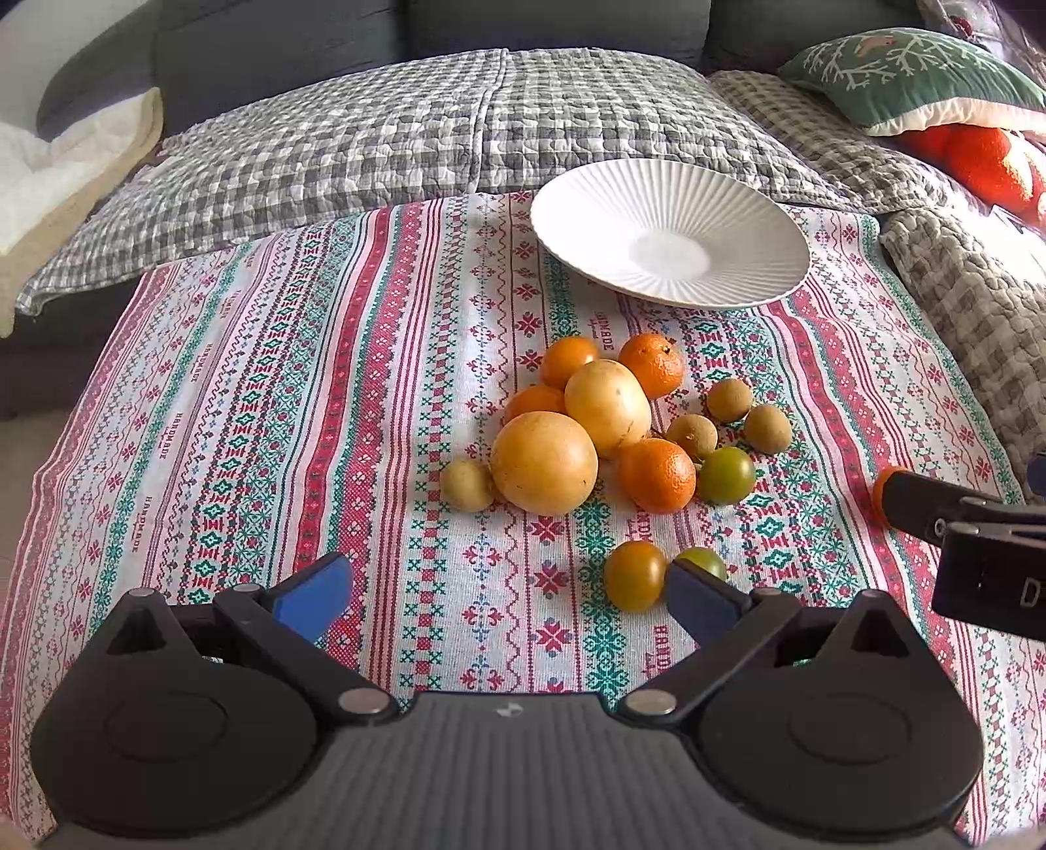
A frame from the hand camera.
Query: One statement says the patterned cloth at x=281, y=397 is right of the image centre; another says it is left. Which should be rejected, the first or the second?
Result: the first
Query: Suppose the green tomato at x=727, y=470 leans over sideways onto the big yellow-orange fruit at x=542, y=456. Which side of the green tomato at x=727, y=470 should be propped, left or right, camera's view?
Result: left
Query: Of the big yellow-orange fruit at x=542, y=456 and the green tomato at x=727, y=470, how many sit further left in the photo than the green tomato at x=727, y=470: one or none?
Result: one
